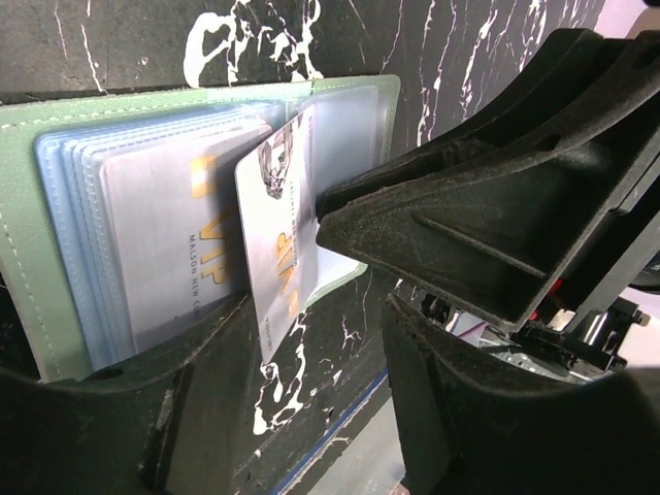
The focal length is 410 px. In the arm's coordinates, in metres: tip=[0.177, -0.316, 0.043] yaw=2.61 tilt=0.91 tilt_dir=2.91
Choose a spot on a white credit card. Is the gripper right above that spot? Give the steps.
White credit card: pixel (273, 180)
Where the gripper would land: (285, 283)
Offset right in the image ≈ -0.002 m
Offset up in the image ≈ 0.044 m
Image right, in the arm's axes = (cos(yaw), sin(yaw)) = (cos(2.61), sin(2.61)) = (-0.862, 0.507)
Image up, in the arm's axes = (-sin(yaw), cos(yaw)) = (-0.507, -0.862)
Move = offset right * image right + offset up * image up = -0.002 * (-0.862, 0.507) + 0.044 * (-0.507, -0.862) = (-0.021, -0.039) m
New position = tip + move = (0.177, -0.316) + (-0.021, -0.039) = (0.156, -0.355) m
Length of the move = sqrt((-0.021)^2 + (-0.039)^2) = 0.044 m
Lined up (within 0.02 m)? 0.044 >= 0.02, so no
